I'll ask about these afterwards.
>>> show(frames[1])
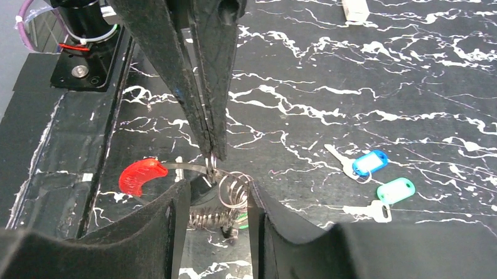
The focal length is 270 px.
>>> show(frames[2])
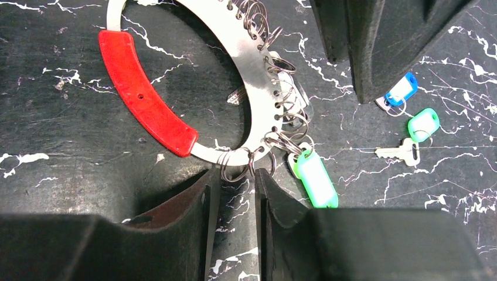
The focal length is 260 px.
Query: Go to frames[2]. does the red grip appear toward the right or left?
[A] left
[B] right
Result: A
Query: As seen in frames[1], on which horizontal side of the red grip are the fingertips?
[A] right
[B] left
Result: A
